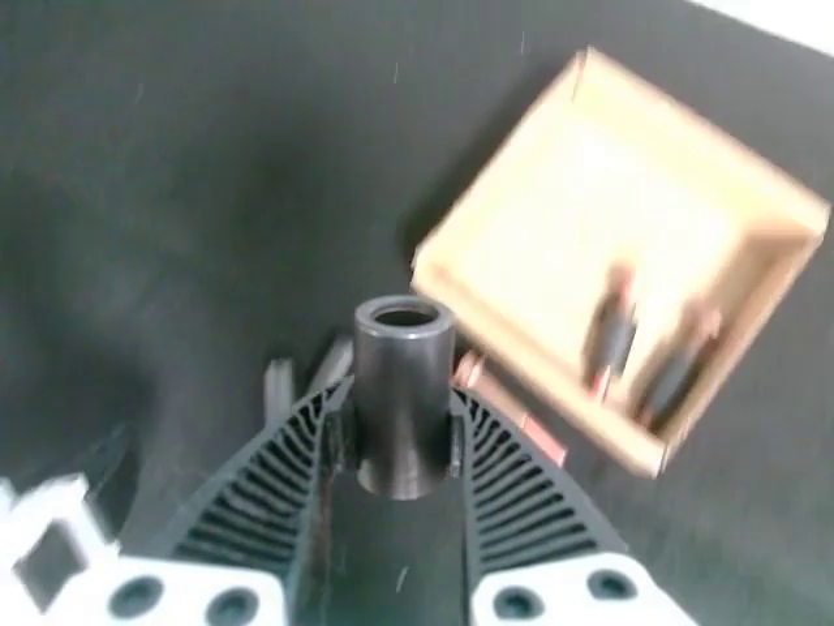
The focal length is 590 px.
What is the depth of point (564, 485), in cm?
9.9
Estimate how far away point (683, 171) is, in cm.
33.5
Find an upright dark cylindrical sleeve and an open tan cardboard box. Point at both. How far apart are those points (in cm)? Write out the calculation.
Upright dark cylindrical sleeve: at (402, 344), depth ≈ 11.4 cm
Open tan cardboard box: at (587, 183), depth ≈ 34.8 cm
Gap in the image plane ≈ 13.1 cm
Depth gap = 34.8 − 11.4 = 23.4 cm
Distance = √(gap in the image plane² + depth gap²) = √(13.1² + 23.4²) = 26.8 cm
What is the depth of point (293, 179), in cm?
37.7
